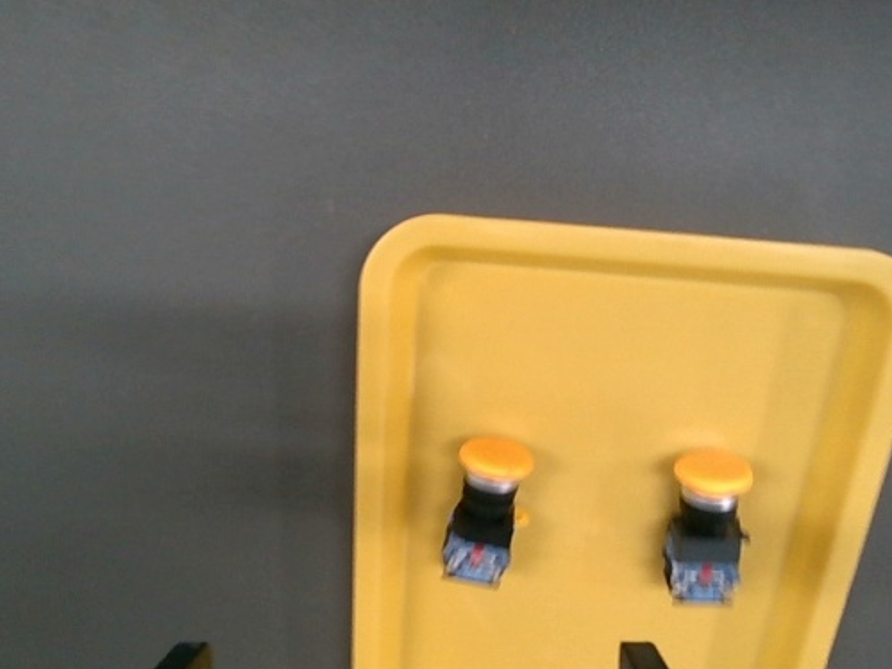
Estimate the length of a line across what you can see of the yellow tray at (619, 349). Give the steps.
Real span ≈ 26.6 cm
Edges: (355, 489), (865, 532)
Apparent span = √((865 − 355)² + (532 − 489)²) = 512 px
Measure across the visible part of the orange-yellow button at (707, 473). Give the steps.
Real span ≈ 3.8 cm
Edges: (674, 473), (751, 473)
Apparent span = 751 − 674 = 77 px
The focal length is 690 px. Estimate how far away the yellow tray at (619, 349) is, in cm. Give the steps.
Depth = focal length × real span ÷ apparent span = 690 × 26.6 ÷ 512 = 35.8 cm
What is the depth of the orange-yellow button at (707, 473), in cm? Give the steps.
Depth = focal length × real span ÷ apparent span = 690 × 3.8 ÷ 77 = 34.1 cm
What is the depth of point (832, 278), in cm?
31.8
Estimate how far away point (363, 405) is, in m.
0.357
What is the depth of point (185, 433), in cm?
40.1
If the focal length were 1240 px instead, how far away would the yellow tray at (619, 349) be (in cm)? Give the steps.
Depth = focal length × real span ÷ apparent span = 1240 × 26.6 ÷ 512 = 64.4 cm
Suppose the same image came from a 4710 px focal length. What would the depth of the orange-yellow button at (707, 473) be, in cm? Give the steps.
Depth = focal length × real span ÷ apparent span = 4710 × 3.8 ÷ 77 = 232.4 cm
